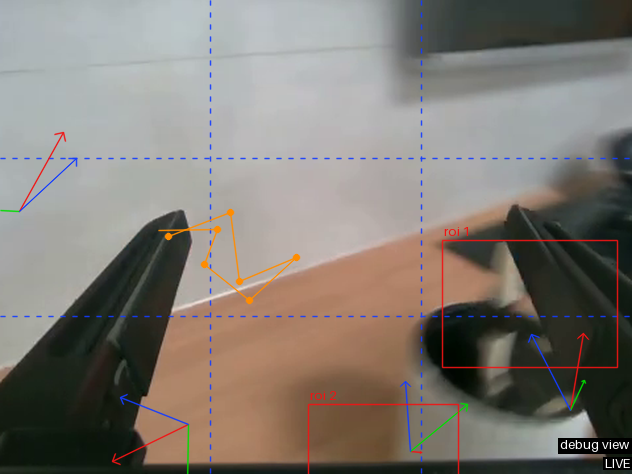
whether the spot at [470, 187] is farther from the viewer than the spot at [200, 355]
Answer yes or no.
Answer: yes
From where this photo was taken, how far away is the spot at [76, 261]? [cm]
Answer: 63.0 centimeters
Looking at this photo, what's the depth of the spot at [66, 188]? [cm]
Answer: 58.2 centimeters
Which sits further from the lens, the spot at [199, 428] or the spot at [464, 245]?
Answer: the spot at [464, 245]
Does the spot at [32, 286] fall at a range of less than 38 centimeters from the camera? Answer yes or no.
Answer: no
